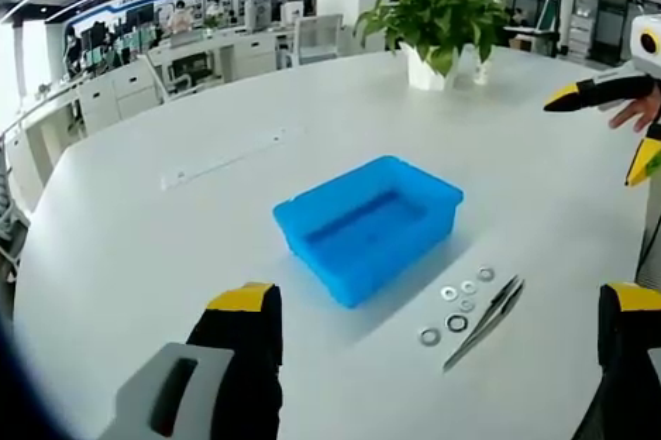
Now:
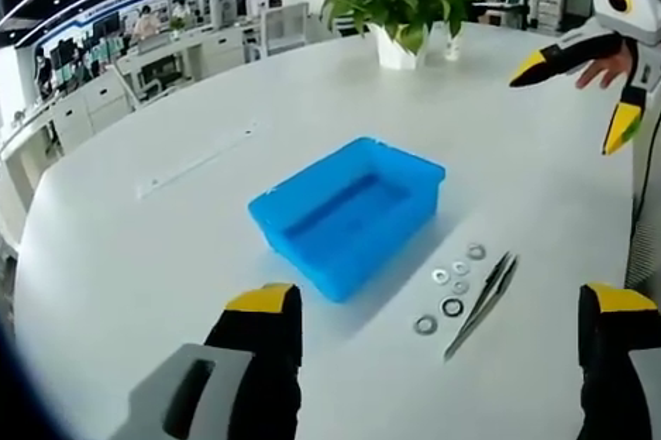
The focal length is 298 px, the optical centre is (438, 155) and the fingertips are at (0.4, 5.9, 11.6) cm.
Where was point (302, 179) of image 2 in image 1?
[326, 190]
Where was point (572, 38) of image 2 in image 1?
[607, 76]
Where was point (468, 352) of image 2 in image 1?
[468, 365]
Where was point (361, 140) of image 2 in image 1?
[386, 158]
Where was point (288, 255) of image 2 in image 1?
[306, 260]
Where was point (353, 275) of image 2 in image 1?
[366, 284]
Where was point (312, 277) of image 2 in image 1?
[327, 282]
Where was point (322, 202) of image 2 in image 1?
[343, 213]
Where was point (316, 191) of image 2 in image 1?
[339, 202]
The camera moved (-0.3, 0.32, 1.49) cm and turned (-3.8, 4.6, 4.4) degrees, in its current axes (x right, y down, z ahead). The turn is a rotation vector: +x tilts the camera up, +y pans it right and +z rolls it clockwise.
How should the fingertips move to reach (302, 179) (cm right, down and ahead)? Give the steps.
Match in image 1: (326, 190)
Lens distortion: small
Without the rotation = (326, 190) rotated by (3.8, -4.6, -4.4) degrees = (301, 181)
Disparity in y = 181 - 179 = 2 px, too small to triangulate
Depth ~ 28.7 cm
Right of the camera ~ -14.1 cm
Down from the camera ~ 2.6 cm
From the fingertips = (right, down, depth) - fingertips = (-14.1, 2.6, 28.7) - (0.4, 5.9, 11.6) = (-14.5, -3.3, 17.1) cm
Is that point where the fingertips would close? no
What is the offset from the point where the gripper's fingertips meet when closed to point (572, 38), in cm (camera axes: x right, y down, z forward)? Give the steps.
Match in image 1: (607, 76)
Lens distortion: too large to triangulate
Depth ~ 26.5 cm
Right of the camera ~ 13.7 cm
Down from the camera ~ -11.8 cm
From the fingertips = (right, down, depth) - fingertips = (13.7, -11.8, 26.5) - (0.4, 5.9, 11.6) = (13.3, -17.7, 14.9) cm
Is that point where the fingertips would close? no
